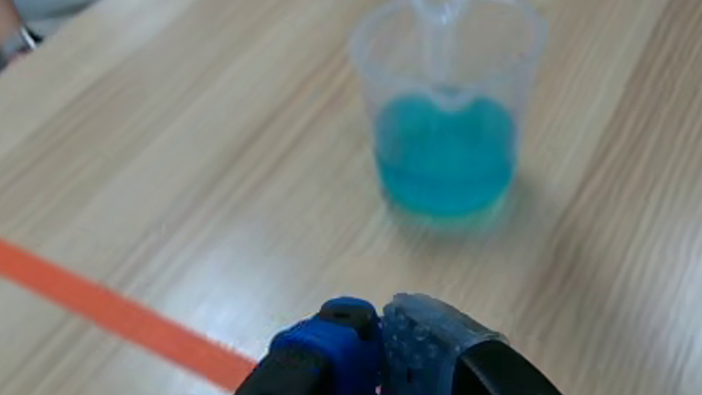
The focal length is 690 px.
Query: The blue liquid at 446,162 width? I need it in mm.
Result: approx. 71 mm
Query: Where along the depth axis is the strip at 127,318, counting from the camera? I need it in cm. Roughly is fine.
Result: approx. 35 cm
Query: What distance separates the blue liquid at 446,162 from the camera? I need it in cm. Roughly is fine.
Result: approx. 34 cm
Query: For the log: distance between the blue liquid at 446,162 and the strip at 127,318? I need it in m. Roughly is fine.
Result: approx. 0.18 m
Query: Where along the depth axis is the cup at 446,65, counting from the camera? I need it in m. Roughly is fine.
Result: approx. 0.38 m
